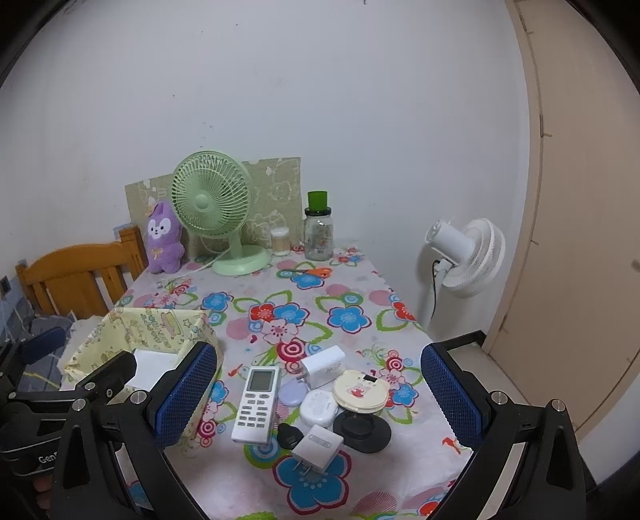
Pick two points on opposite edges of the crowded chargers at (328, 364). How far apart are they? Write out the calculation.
Physical span: about 6.2 cm
Edges: (302, 377), (345, 357)
Apparent span = sqrt((345 - 302)^2 + (377 - 357)^2) = 47 px
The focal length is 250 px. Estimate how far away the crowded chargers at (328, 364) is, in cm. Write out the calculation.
Depth = focal length * physical span / apparent span = 250 * 6.2 / 47 = 33.0 cm
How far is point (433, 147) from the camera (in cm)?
71.1
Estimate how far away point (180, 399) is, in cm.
7.4
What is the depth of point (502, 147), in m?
0.727
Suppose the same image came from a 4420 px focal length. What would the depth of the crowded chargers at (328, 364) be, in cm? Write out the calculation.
Depth = focal length * physical span / apparent span = 4420 * 6.2 / 47 = 583.1 cm
